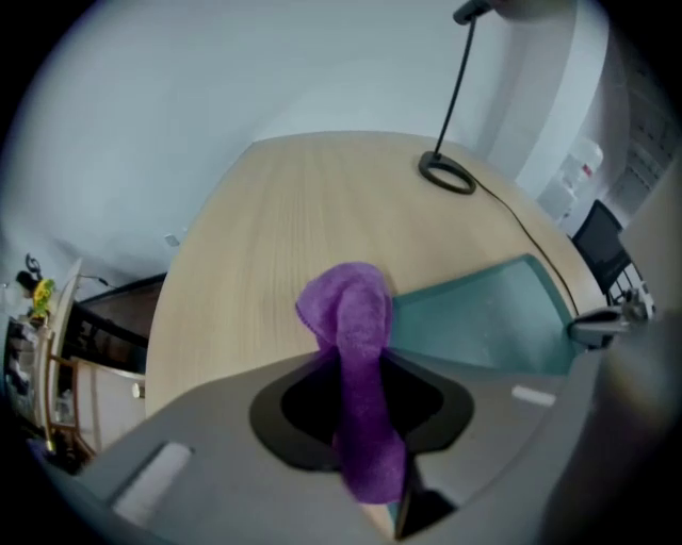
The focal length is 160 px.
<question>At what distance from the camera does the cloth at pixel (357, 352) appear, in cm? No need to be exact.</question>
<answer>10 centimetres.</answer>
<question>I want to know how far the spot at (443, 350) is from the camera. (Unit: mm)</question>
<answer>125 millimetres.</answer>
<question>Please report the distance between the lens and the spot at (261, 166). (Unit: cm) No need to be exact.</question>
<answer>33 centimetres.</answer>
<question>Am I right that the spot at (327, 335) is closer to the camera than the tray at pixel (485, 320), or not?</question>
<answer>Yep.</answer>
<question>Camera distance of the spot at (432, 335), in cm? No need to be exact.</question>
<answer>13 centimetres.</answer>
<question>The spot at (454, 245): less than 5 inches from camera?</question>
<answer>Nope.</answer>
